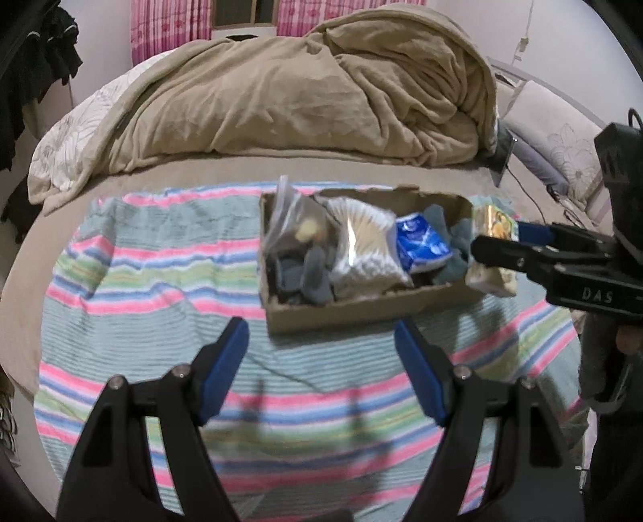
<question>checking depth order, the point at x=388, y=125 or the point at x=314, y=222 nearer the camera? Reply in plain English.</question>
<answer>Out of the point at x=388, y=125 and the point at x=314, y=222, closest to the camera is the point at x=314, y=222.</answer>
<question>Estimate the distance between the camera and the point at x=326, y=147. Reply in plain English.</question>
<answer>The distance between the camera and the point at x=326, y=147 comes out to 18.0 inches.</answer>
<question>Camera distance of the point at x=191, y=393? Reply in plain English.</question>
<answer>The point at x=191, y=393 sits 2.6 inches from the camera.</answer>
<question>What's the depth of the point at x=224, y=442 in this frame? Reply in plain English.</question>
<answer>The estimated depth of the point at x=224, y=442 from the camera is 5.5 inches.</answer>
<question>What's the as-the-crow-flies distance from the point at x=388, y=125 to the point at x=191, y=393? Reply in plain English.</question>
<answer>Taking depth into account, the point at x=388, y=125 and the point at x=191, y=393 are 20.1 inches apart.</answer>
